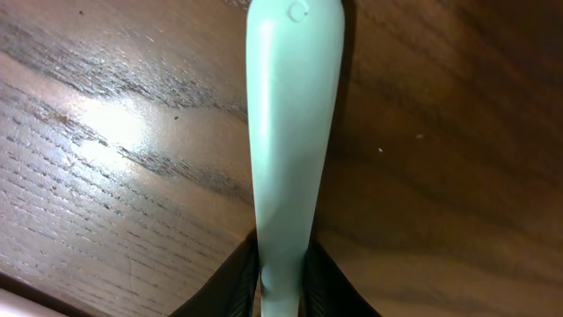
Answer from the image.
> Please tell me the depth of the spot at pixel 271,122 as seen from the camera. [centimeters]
I'd say 7.0 centimeters.
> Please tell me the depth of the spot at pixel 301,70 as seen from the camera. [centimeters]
I'd say 6.5 centimeters.
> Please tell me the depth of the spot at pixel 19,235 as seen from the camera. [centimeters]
I'd say 9.4 centimeters.
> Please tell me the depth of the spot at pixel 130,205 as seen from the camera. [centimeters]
I'd say 8.9 centimeters.
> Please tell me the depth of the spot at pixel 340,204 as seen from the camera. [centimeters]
I'd say 8.9 centimeters.
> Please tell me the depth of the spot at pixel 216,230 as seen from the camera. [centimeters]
I'd say 9.3 centimeters.
